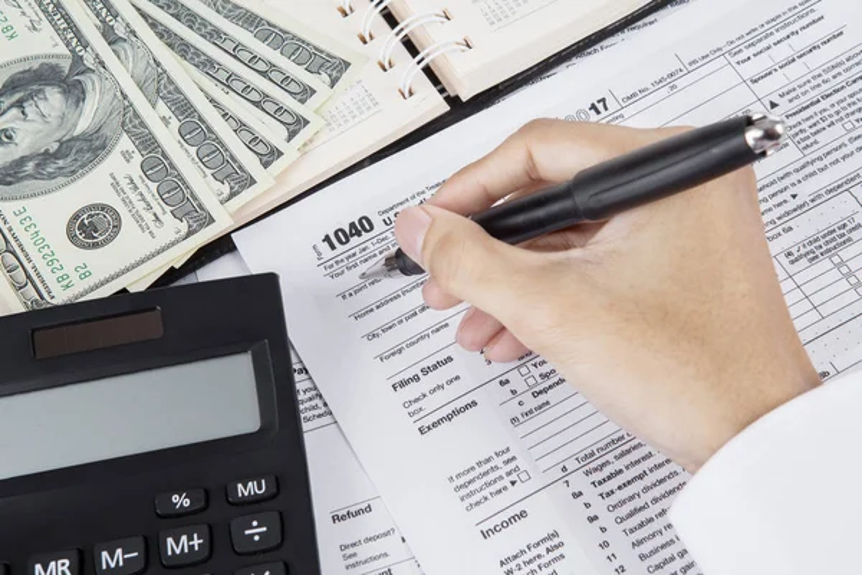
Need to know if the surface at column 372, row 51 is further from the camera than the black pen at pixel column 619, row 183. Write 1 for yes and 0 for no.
1
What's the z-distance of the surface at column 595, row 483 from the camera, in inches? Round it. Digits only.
20
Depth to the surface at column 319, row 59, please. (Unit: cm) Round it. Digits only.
57
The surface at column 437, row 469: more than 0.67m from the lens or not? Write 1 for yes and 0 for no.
0
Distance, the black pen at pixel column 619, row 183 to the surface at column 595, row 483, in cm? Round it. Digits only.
12
